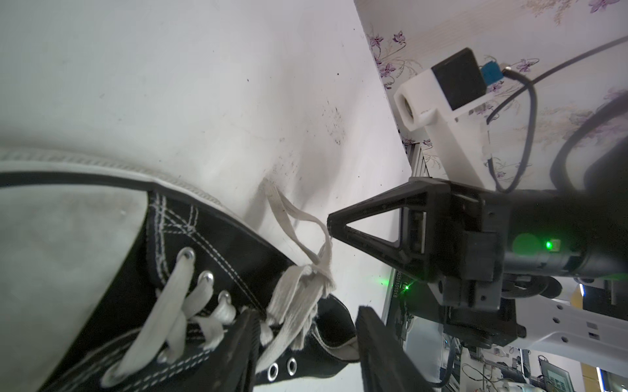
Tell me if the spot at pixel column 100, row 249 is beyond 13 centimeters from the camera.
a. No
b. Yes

a

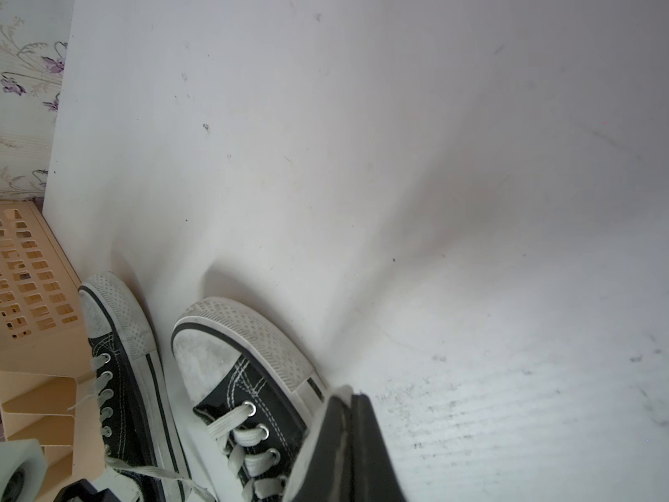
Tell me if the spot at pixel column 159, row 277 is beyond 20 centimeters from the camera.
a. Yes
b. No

a

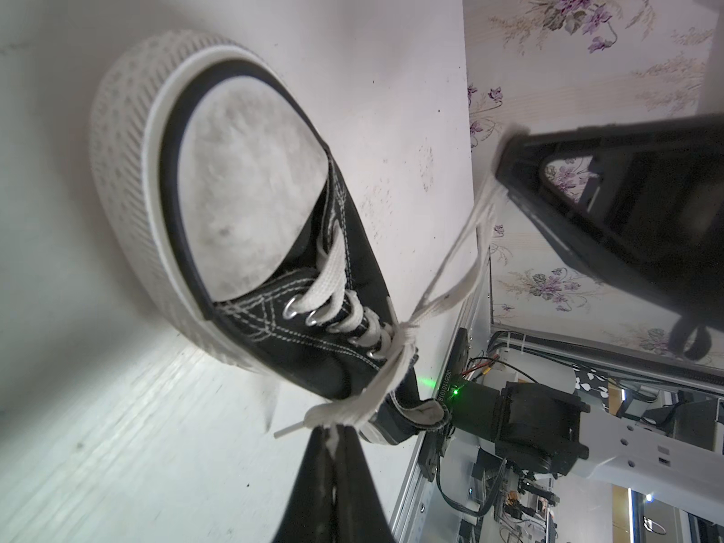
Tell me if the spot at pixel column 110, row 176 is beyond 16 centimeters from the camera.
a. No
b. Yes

a

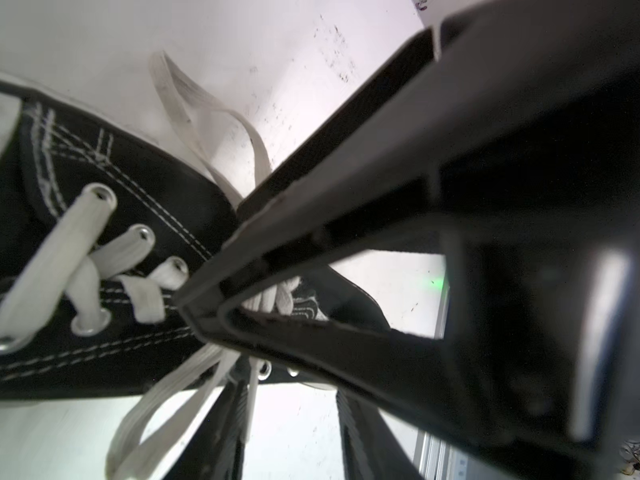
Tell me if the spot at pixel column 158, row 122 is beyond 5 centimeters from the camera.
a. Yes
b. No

a

